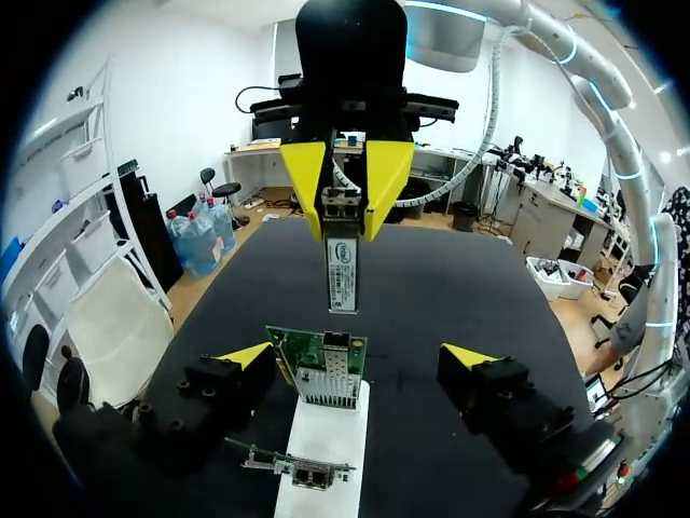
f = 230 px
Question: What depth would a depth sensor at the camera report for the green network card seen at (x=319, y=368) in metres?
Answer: approximately 0.16 m

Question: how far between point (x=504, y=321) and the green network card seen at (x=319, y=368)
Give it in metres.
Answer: approximately 0.33 m

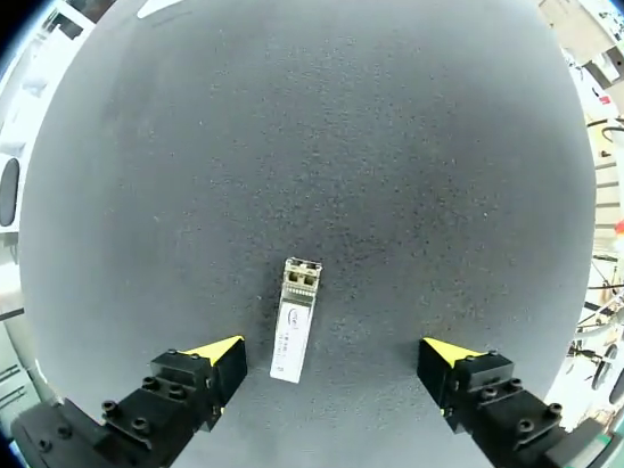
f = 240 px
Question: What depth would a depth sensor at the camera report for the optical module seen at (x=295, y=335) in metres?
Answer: approximately 0.09 m

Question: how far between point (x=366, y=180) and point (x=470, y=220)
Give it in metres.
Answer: approximately 0.05 m

